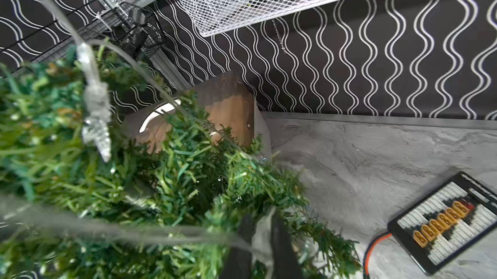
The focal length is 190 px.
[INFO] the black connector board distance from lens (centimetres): 27.3
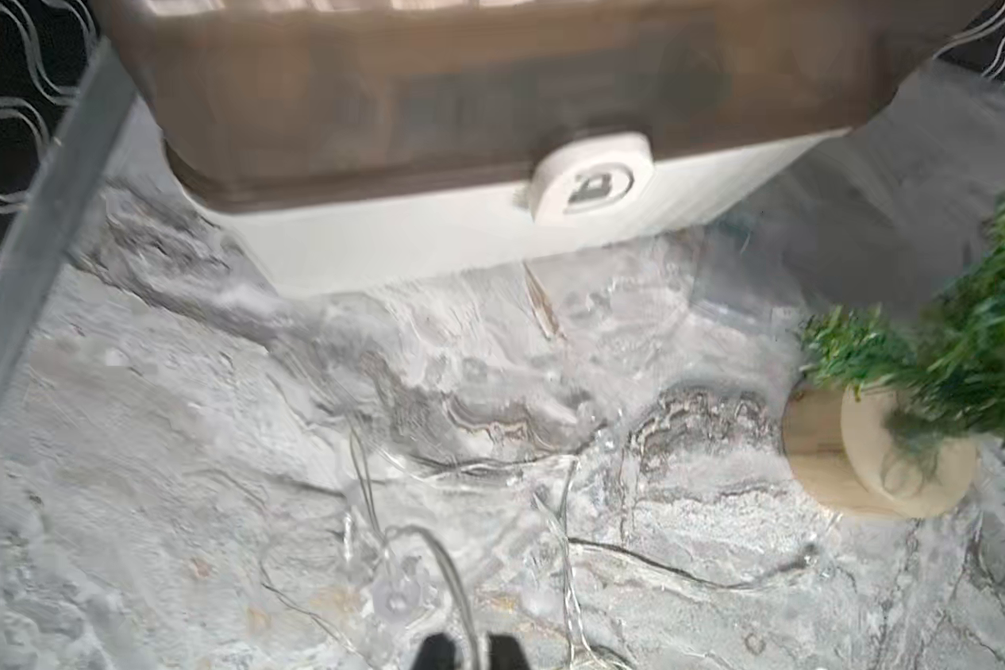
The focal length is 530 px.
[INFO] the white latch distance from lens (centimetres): 21.2
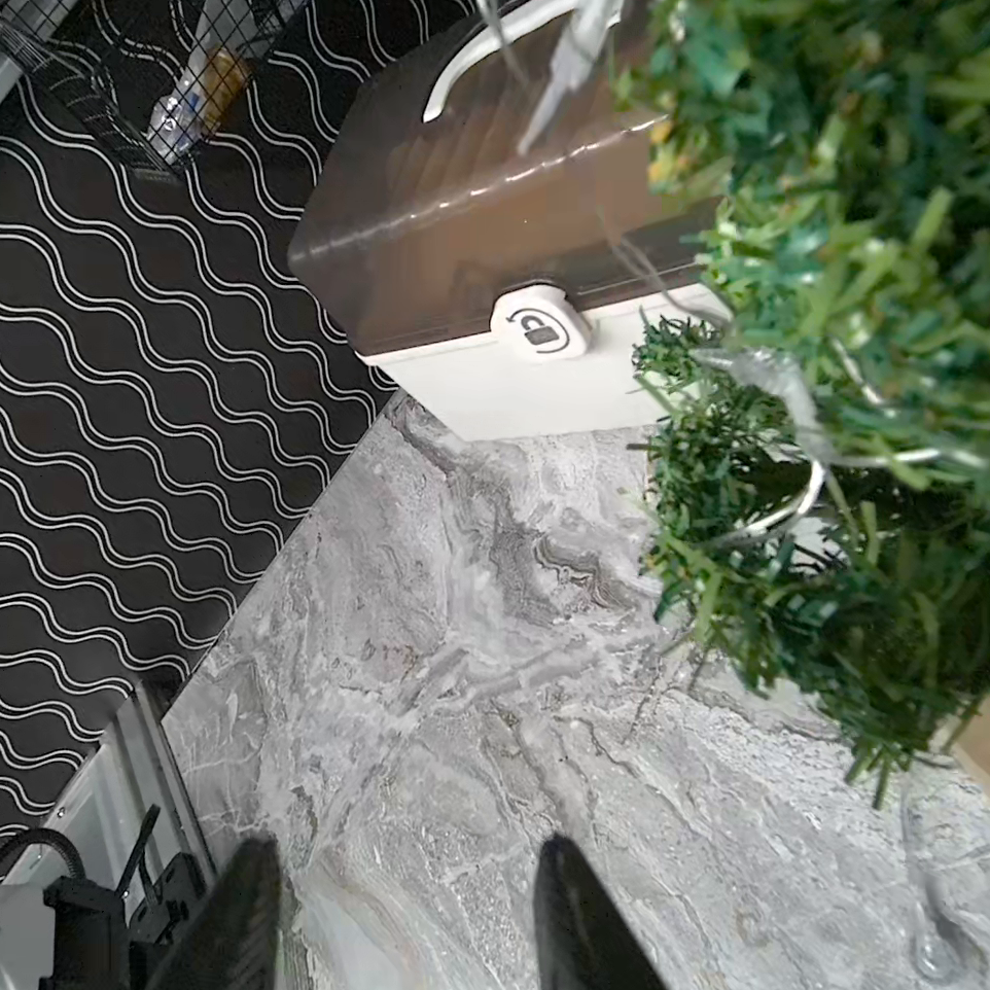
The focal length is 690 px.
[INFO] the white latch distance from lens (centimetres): 37.9
